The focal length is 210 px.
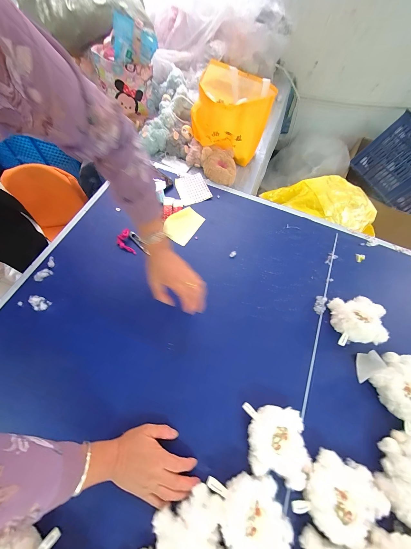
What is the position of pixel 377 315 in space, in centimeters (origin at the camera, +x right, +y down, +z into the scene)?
(40.8, 9.7, 49.9)

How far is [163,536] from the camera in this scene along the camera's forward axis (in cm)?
33.9

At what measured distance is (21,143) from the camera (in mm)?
858

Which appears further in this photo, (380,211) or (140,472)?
(380,211)

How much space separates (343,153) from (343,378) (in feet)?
3.945

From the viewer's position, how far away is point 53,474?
277 mm

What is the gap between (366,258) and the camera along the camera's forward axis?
2.044 ft

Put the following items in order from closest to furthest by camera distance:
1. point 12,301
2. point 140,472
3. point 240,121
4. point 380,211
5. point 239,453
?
point 140,472
point 239,453
point 12,301
point 240,121
point 380,211

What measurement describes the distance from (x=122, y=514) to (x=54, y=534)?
0.102m

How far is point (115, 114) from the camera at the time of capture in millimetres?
318

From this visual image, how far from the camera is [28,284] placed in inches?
21.17

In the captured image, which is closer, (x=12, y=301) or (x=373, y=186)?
(x=12, y=301)

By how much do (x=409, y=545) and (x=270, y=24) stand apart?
1.414 metres

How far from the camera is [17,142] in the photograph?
85.8 centimetres

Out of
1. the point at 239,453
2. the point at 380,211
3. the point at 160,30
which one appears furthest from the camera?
the point at 380,211

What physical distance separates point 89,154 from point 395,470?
2.463 feet

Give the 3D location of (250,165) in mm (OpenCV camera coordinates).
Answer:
(171, -416, 807)

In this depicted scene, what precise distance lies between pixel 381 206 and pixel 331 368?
37.63 inches

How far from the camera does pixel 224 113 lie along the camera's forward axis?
0.628m

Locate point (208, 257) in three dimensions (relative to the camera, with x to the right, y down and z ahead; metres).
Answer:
(0.008, -0.049, 0.618)

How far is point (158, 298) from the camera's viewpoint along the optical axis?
1.493 feet

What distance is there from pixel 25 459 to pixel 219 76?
99.9 centimetres

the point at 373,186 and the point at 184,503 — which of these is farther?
the point at 373,186
